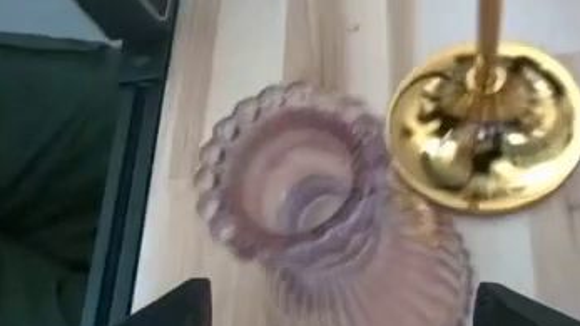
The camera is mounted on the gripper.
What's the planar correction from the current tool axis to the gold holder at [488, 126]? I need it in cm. 5.4 centimeters right and 1.9 centimeters up.
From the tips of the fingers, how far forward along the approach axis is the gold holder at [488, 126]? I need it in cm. 8.3 centimeters.
